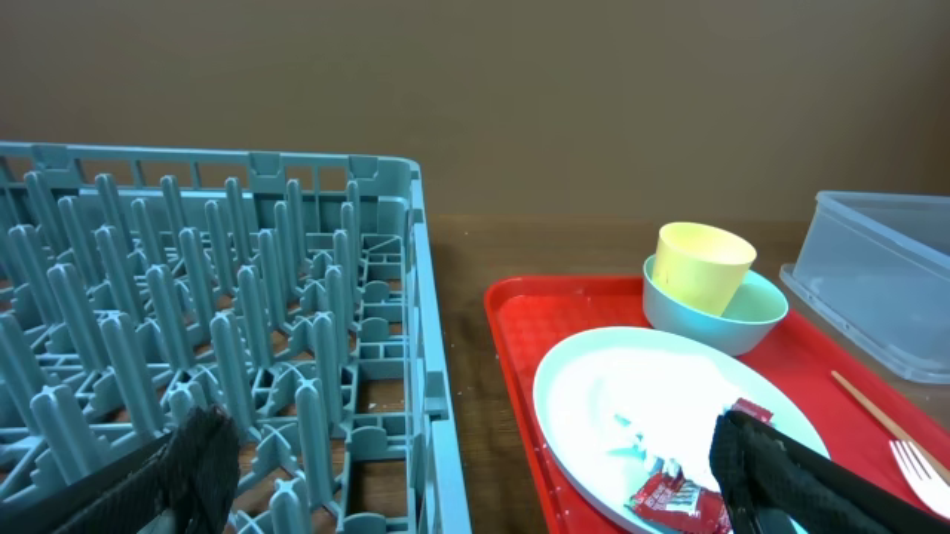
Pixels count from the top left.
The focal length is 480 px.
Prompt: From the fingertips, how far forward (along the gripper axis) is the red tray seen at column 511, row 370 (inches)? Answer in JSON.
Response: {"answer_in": 8.5}

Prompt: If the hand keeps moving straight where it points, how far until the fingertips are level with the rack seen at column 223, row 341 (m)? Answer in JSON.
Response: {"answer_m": 0.144}

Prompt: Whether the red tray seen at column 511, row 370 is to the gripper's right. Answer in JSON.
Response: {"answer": true}

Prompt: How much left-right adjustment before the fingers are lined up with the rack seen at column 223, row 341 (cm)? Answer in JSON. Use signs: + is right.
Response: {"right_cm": -13.6}

